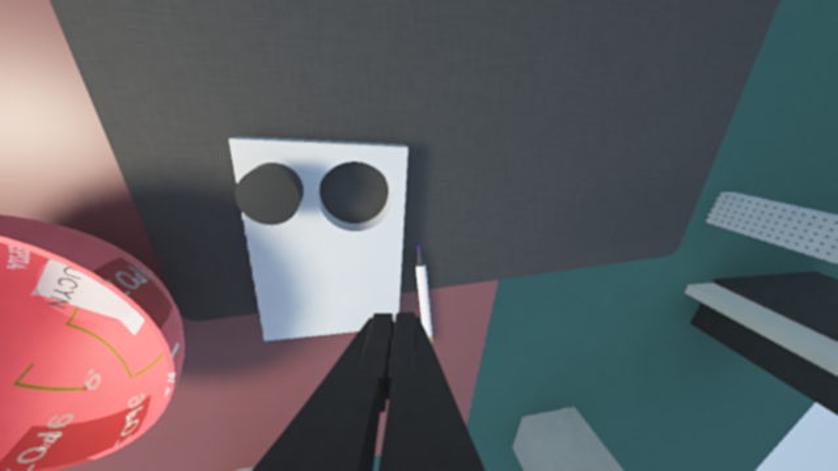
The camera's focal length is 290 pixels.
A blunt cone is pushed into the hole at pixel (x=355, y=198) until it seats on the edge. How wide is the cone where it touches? around 50 millimeters
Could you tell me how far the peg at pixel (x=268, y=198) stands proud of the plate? around 21 millimeters
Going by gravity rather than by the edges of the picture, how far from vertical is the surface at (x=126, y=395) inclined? around 31°
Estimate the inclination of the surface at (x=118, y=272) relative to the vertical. around 10°
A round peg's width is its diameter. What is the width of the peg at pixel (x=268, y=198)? around 33 millimeters
